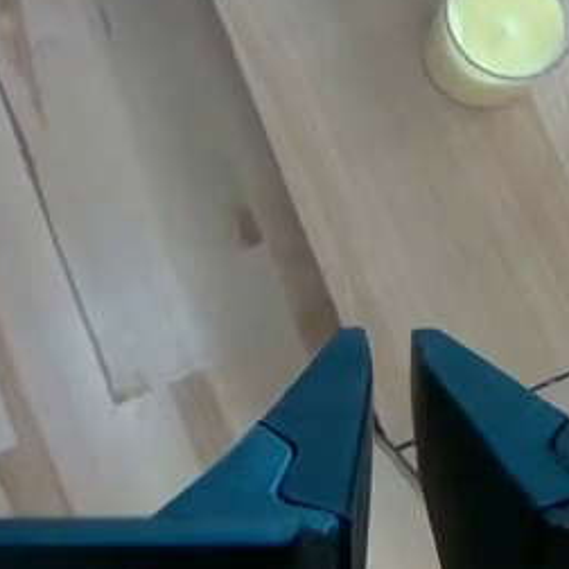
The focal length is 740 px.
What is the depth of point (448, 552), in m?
0.09
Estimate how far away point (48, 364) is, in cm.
32.2
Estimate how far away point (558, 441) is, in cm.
7.0
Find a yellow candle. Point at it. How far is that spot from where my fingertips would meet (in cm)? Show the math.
Where the fingertips would meet: at (406, 367), depth ≈ 10.9 cm
Yellow candle: at (502, 34), depth ≈ 27.3 cm
Ahead = object depth - fingertip depth = 27.3 - 10.9 = 16.4 cm
Right of the fingertips ≈ 5.2 cm
Down from the fingertips ≈ -9.6 cm
Straight-line distance = sqrt(ahead^2 + right^2 + down^2) = sqrt(16.4^2 + 5.2^2 + (-9.6)^2) = 19.7 cm
